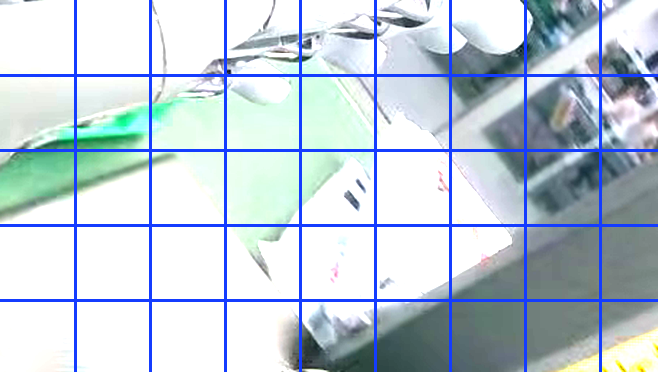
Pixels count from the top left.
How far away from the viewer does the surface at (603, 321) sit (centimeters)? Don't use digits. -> Twenty-six centimetres.
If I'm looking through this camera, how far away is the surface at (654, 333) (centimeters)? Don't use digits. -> Twenty-five centimetres.
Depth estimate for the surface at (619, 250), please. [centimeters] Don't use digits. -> Twenty-five centimetres.
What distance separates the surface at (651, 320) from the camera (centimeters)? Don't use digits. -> Twenty-five centimetres.
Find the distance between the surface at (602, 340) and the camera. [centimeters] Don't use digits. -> Twenty-six centimetres.
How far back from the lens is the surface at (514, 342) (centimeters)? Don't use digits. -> Twenty-eight centimetres.
